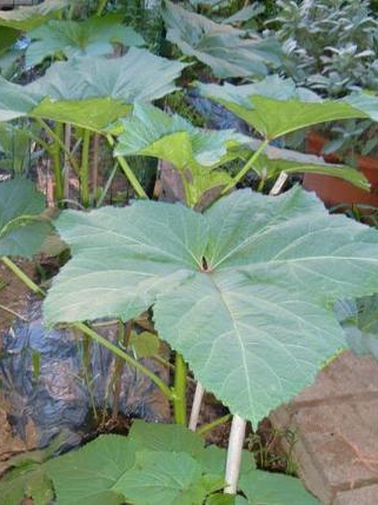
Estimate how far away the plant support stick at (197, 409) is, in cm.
148.5
